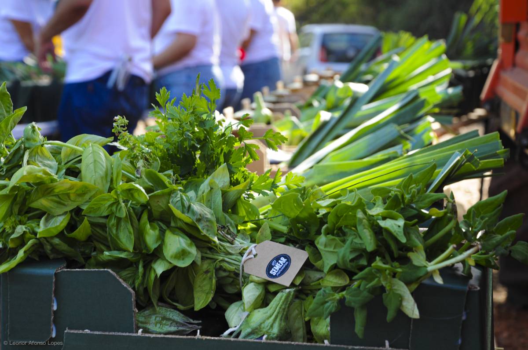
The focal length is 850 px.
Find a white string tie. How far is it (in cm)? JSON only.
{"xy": [245, 258], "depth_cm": 132.4}
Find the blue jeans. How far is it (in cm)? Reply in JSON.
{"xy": [100, 107], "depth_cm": 303.7}
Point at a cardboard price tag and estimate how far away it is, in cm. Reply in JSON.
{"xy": [275, 262], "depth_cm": 131.3}
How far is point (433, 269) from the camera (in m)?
1.21
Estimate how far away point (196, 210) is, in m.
1.31
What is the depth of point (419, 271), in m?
1.21
